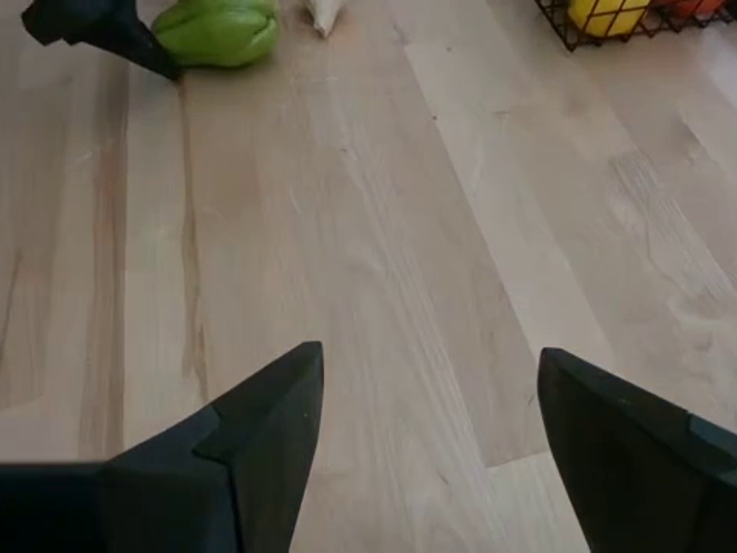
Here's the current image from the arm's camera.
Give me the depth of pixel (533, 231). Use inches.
13.0 inches

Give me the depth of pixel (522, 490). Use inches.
9.9 inches

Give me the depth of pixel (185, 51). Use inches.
16.1 inches

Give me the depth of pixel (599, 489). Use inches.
3.1 inches

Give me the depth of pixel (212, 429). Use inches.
2.6 inches

